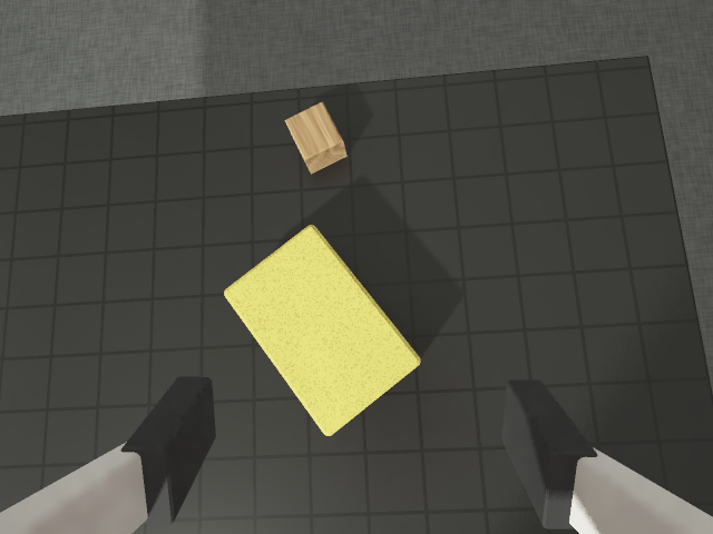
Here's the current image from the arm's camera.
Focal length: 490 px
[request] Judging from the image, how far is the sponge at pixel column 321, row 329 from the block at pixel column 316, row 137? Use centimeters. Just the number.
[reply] 11.9
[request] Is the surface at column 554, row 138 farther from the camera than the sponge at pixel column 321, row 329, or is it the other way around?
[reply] surface at column 554, row 138
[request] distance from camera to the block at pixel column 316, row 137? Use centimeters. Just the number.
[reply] 30.0
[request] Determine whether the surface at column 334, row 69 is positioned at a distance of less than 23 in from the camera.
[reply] no
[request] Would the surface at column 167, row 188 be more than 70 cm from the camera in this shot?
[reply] no
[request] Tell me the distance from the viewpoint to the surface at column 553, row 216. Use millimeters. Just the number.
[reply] 303
